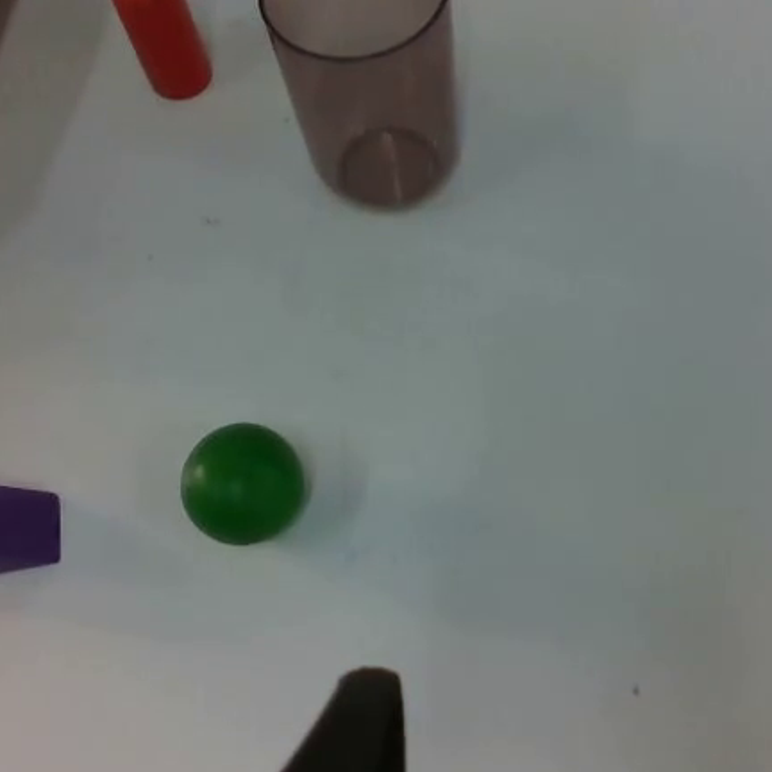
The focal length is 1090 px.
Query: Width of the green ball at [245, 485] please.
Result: 4.4 cm
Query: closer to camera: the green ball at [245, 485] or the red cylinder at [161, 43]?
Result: the green ball
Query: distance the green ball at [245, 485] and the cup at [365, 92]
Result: 14.9 cm
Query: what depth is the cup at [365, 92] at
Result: 39.6 cm
